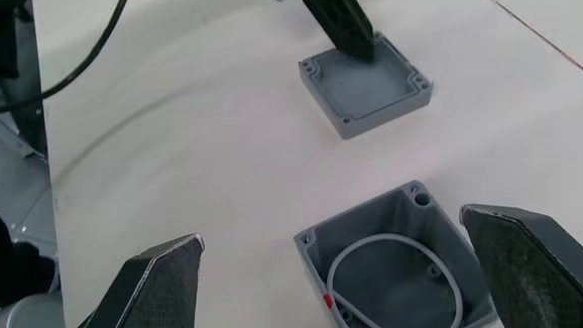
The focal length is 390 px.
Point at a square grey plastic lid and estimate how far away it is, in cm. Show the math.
Location: (359, 95)
Endpoints: (319, 102), (410, 62)
Size in pixels = √((410 − 319)² + (102 − 62)²) = 99 px
Physical size ≈ 7.3 cm
Distance = focal length × physical size ÷ size in pixels = 390 × 7.3 ÷ 99 = 28.8 cm
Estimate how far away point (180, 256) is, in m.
0.089
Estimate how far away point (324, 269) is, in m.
0.204
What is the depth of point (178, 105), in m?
0.299
